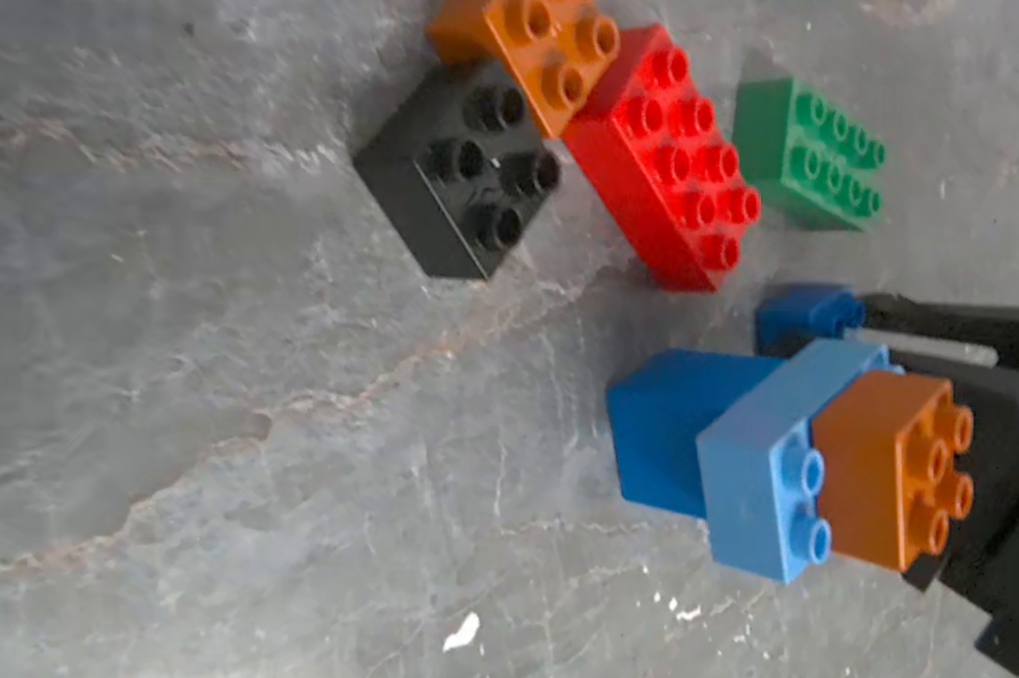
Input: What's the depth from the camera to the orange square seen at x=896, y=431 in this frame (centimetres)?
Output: 19.3
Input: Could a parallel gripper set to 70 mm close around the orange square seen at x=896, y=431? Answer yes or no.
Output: yes
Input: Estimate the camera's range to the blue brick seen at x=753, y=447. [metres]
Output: 0.198
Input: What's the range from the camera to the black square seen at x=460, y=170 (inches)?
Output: 7.0
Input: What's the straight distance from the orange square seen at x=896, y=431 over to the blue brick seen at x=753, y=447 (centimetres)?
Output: 3.0
